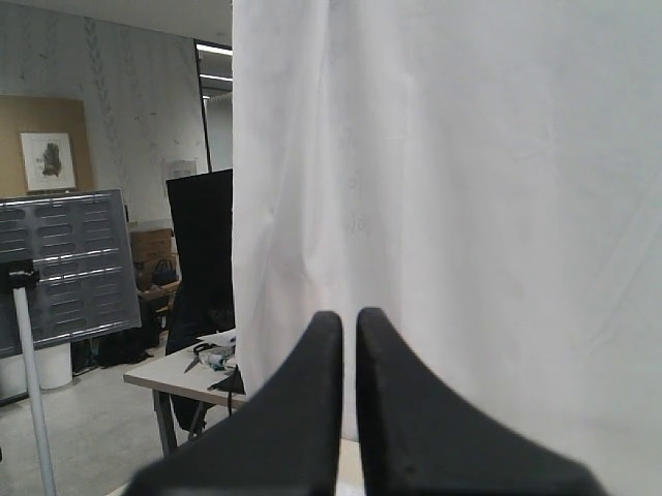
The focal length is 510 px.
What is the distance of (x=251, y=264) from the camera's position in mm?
1074

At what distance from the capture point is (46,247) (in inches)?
43.01

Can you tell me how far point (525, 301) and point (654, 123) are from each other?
11.05 inches

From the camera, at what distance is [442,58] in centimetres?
77.5

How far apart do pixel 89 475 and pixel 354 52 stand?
2750 millimetres

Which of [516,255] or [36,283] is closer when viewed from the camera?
[516,255]

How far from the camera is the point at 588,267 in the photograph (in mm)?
685

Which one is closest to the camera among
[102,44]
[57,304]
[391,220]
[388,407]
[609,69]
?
[388,407]

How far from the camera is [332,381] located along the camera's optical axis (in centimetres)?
8.6

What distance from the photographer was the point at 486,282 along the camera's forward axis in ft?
2.52

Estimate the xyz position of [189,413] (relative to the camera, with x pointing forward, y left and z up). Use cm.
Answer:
(220.6, 60.1, -80.3)

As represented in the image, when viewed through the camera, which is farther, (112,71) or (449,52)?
(112,71)

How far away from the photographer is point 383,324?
0.341 feet

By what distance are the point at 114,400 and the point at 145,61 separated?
3543mm

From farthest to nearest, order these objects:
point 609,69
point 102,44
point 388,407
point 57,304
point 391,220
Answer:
point 102,44
point 57,304
point 391,220
point 609,69
point 388,407

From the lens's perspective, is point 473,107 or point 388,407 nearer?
point 388,407

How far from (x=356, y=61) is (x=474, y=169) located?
27.5 cm

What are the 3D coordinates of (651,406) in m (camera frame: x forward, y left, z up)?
(0.659, -0.412, -0.230)

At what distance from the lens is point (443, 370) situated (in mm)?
835

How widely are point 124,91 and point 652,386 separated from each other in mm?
5617

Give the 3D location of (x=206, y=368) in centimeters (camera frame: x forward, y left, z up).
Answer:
(166.5, 40.1, -45.9)

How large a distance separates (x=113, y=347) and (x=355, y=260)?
4.96 m

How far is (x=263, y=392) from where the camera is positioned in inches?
3.17
